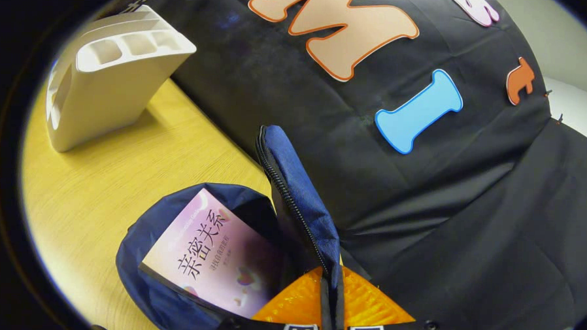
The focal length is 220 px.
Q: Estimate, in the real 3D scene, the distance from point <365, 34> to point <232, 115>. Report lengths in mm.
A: Just about 437 mm.
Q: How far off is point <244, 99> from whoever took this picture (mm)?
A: 551 mm, roughly.
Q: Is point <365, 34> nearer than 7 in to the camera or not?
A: No.
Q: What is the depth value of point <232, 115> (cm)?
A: 58.2 cm, roughly.
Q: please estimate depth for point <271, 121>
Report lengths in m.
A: Its depth is about 0.570 m.
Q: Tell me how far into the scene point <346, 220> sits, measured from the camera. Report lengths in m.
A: It's about 0.690 m away.
